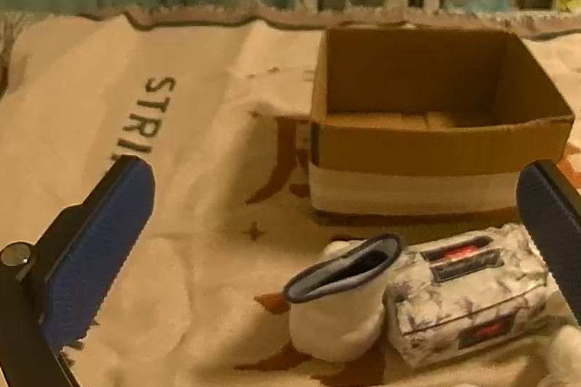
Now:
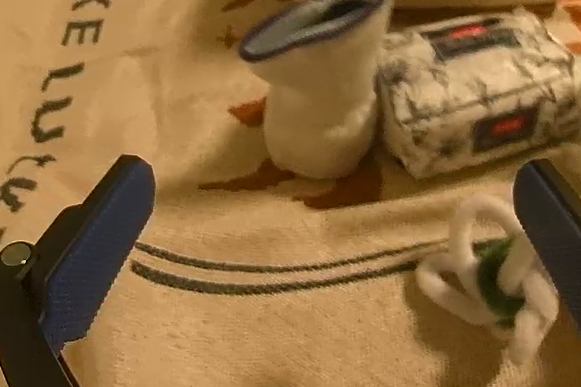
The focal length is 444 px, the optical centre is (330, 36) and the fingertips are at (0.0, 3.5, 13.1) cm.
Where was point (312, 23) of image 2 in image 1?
[339, 275]
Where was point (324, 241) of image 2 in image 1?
out of view
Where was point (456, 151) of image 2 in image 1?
[446, 348]
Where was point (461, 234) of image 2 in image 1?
out of view
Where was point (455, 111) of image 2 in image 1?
[446, 324]
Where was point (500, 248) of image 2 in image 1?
out of view
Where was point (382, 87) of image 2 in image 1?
[388, 300]
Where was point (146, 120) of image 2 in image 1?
[179, 298]
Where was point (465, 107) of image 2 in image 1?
[454, 320]
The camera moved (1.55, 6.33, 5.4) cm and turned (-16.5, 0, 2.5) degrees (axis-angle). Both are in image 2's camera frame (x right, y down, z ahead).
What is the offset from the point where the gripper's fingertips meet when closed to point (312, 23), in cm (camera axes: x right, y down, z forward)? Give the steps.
Match in image 1: (339, 275)
Lens distortion: too large to triangulate
Depth by eye ≈ 17.4 cm
Right of the camera = (x - centre x) × depth / focal length = (312 - 330) × 17.4 / 444 = -0.7 cm
Down from the camera = (y - centre y) × depth / focal length = (23 - 36) × 17.4 / 444 = -0.5 cm
From the fingertips = (right, down, depth) - fingertips = (-0.7, -0.5, 17.4) - (0.0, 3.5, 13.1) = (-0.7, -4.0, 4.3) cm
Between the fingers? no
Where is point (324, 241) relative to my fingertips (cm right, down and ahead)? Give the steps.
Match in image 1: out of view, so can't triangulate
Depth by eye ≈ 19.6 cm
Right of the camera ≈ -0.3 cm
Down from the camera ≈ 9.8 cm
From the fingertips = (right, down, depth) - fingertips = (-0.3, 9.8, 19.6) - (0.0, 3.5, 13.1) = (-0.3, 6.3, 6.5) cm
Between the fingers? no
